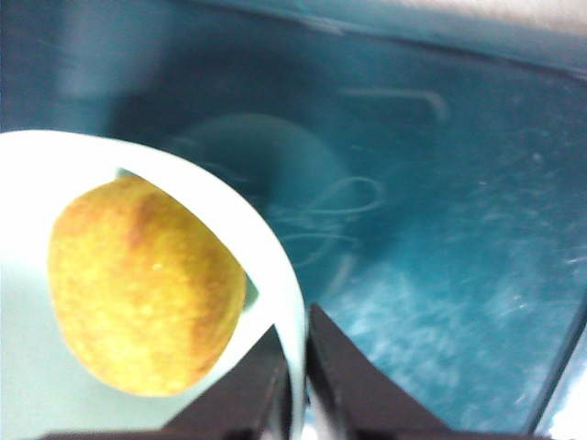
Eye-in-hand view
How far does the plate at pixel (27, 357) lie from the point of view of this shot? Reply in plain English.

135 mm from the camera.

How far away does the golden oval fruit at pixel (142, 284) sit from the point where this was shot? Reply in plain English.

It's roughly 106 mm from the lens.

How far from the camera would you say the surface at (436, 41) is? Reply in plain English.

The camera is 132 mm from the surface at (436, 41).

